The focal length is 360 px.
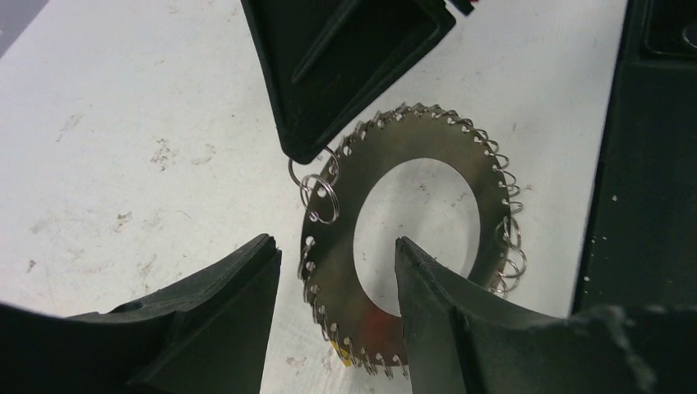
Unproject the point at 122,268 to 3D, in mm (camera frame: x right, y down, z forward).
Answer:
(-188, 56, 295)

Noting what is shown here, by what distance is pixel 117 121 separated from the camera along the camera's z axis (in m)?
0.369

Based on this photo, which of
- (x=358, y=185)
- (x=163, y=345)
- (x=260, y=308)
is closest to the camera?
(x=163, y=345)

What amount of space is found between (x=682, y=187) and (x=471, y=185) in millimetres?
140

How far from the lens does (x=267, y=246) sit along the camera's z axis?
0.417ft

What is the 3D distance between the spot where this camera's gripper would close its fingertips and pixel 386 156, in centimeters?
5.5

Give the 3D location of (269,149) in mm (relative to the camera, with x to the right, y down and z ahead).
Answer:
(-67, -45, 307)

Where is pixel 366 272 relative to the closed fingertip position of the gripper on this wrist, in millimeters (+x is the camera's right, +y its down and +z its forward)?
(19, 32, 97)

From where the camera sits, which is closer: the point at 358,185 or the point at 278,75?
the point at 278,75

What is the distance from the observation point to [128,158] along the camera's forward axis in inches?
13.55

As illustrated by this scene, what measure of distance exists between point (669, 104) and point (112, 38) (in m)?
0.561

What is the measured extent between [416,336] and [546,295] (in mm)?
156

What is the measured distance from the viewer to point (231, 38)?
14.87 inches

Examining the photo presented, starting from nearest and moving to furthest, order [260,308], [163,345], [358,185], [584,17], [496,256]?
[163,345] → [260,308] → [358,185] → [496,256] → [584,17]

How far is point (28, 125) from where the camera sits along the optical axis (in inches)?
15.90

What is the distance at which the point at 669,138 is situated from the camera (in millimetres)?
232

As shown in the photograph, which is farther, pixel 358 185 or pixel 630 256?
pixel 630 256

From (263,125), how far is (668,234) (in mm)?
302

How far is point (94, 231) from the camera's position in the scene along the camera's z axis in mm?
318

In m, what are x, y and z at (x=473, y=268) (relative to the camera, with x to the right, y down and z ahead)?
(0.078, 0.042, 0.219)

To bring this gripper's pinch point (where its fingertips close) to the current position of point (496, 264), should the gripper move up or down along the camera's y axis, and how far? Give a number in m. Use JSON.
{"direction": "down", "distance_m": 0.020}

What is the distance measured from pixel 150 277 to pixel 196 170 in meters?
0.098

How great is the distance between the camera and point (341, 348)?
0.176m

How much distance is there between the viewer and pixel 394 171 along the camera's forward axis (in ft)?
0.889

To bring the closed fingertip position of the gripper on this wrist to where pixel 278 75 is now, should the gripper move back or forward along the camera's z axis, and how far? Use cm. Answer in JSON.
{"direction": "back", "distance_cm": 2.8}

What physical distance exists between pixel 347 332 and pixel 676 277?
0.191m

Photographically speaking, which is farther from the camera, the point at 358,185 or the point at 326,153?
the point at 326,153
